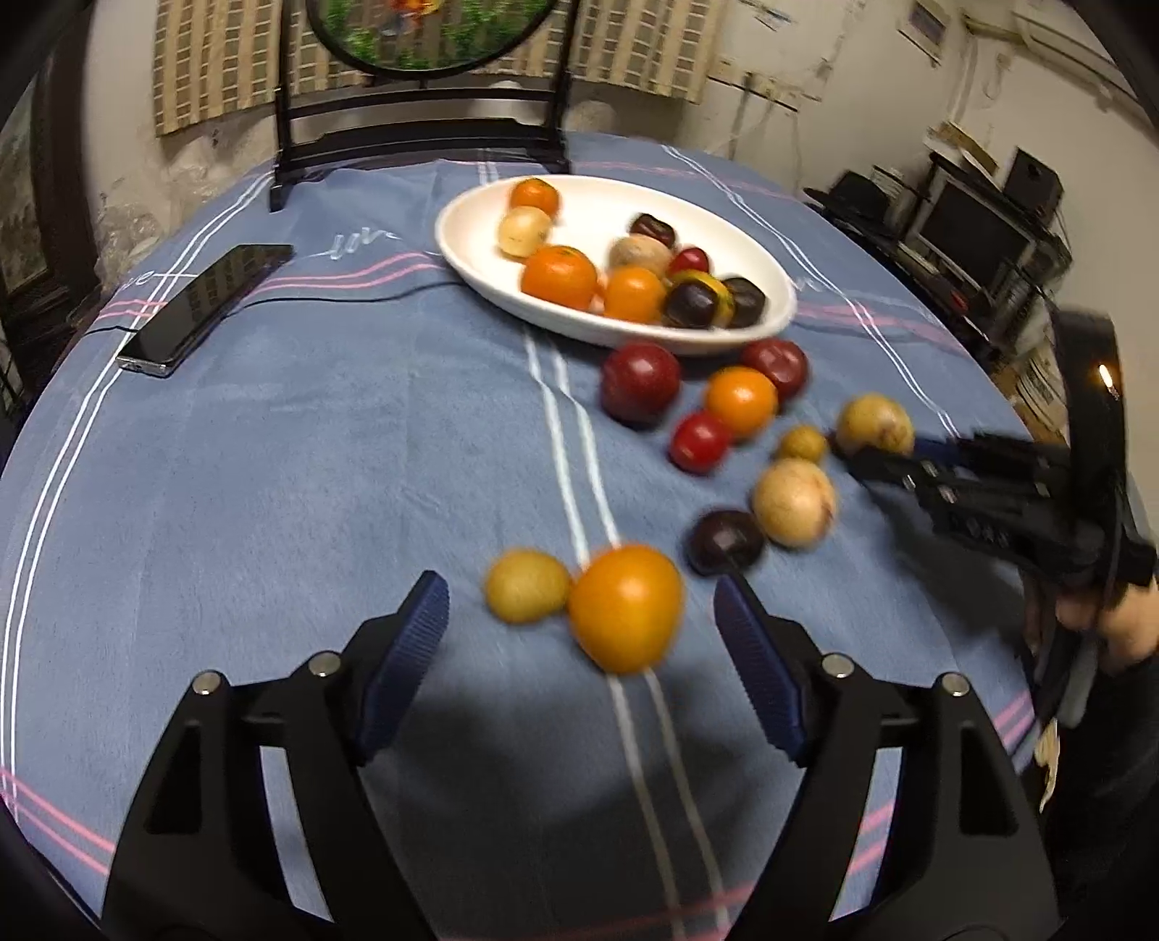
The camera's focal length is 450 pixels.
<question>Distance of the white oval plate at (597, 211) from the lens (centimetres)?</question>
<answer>About 35.4cm.</answer>
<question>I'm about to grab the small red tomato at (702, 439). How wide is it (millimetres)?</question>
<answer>About 24mm.</answer>
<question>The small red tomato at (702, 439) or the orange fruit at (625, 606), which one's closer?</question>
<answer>The orange fruit.</answer>
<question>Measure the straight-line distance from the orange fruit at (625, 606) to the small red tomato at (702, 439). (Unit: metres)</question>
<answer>About 0.090m.</answer>
